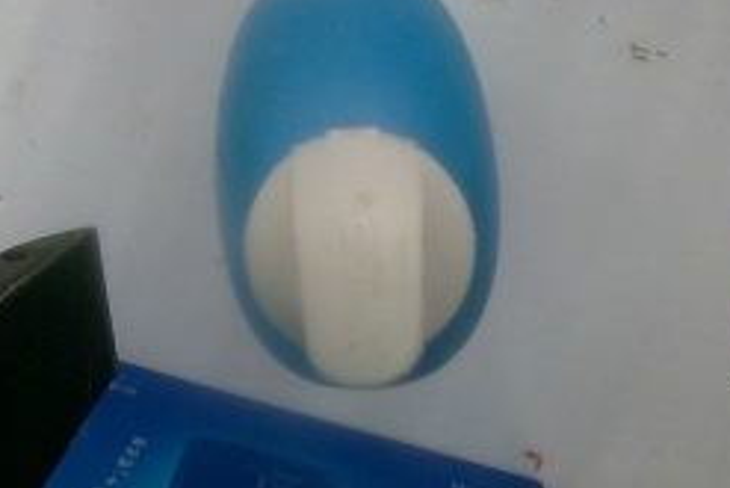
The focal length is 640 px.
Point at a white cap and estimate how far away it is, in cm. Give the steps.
Pixel: (359, 241)
Opposite edges: (277, 168), (438, 329)
Size in pixels = √((438 - 277)² + (329 - 168)²) = 228 px
Physical size ≈ 3.2 cm
Distance = focal length × physical size / size in pixels = 640 × 3.2 / 228 = 9.0 cm
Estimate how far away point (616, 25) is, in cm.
26.8
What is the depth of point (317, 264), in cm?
8.4
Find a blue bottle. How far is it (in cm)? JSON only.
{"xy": [353, 131], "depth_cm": 9.5}
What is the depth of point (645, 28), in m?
0.269
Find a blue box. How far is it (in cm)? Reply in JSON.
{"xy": [211, 486], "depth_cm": 22.1}
